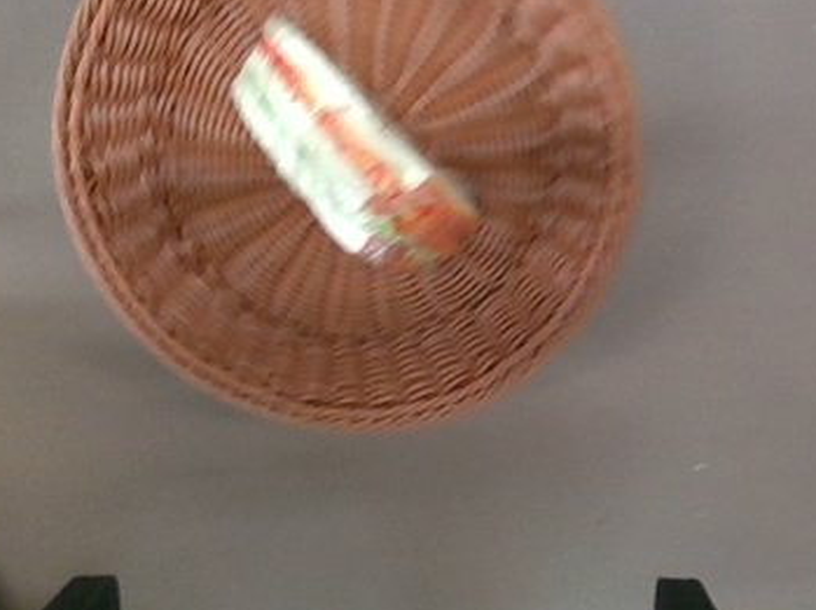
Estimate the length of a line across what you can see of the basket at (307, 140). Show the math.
True size ≈ 28.8 cm
Edge pixels: (54, 140), (637, 140)
Size in pixels = 637 − 54 = 583 px
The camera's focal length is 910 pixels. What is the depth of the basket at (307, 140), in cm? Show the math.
Depth = focal length × true size / size in pixels = 910 × 28.8 / 583 = 45.0 cm
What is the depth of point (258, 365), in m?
0.507
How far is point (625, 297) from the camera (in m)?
0.539
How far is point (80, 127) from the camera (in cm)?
45.0
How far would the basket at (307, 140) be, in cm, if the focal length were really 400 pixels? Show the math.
Depth = focal length × true size / size in pixels = 400 × 28.8 / 583 = 19.8 cm
